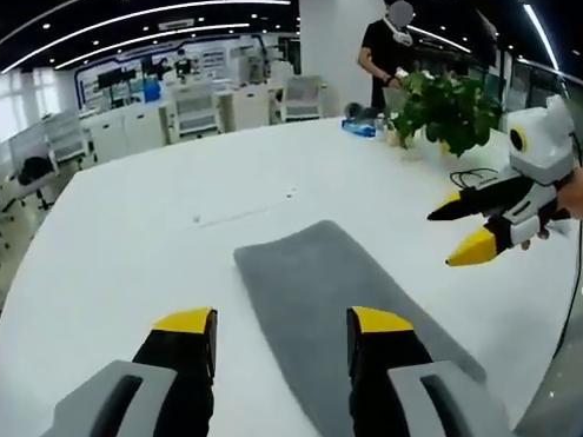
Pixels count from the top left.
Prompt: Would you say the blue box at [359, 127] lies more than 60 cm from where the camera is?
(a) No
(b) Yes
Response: b

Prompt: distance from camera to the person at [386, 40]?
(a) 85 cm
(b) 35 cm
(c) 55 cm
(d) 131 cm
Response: d

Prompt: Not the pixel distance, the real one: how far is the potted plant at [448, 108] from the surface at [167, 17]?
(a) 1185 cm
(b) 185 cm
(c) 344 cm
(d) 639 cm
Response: d

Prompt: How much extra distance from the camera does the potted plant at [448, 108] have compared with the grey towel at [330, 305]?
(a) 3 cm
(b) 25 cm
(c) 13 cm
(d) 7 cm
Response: b

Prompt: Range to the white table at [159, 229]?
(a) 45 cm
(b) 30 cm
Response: a

